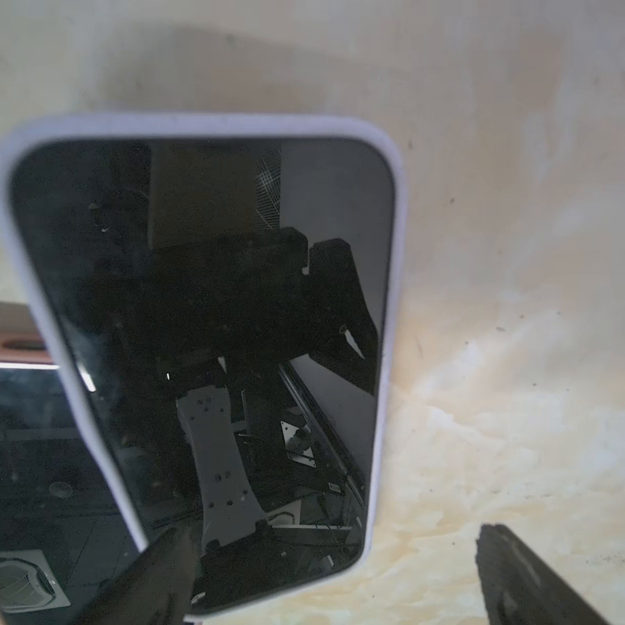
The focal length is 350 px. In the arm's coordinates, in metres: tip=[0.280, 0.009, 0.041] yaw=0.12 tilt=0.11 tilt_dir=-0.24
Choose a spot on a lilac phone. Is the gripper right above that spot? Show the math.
Lilac phone: pixel (202, 324)
Spot straight below the gripper: (333, 454)
Error right in the picture ≈ -0.034 m
Error up in the picture ≈ 0.047 m
Picture right, in the arm's axes = (cos(yaw), sin(yaw)) = (cos(0.12), sin(0.12)) = (0.993, 0.120)
Picture up, in the arm's axes = (-sin(yaw), cos(yaw)) = (-0.120, 0.993)
Move = error right * picture right + error up * picture up = -0.034 * (0.993, 0.120) + 0.047 * (-0.120, 0.993) = (-0.039, 0.043) m
New position = tip + move = (0.280, 0.009) + (-0.039, 0.043) = (0.241, 0.052) m
Distance to move = sqrt((-0.039)^2 + 0.043^2) = 0.058 m
Lined up (within 0.02 m)? 0.058 >= 0.02, so no
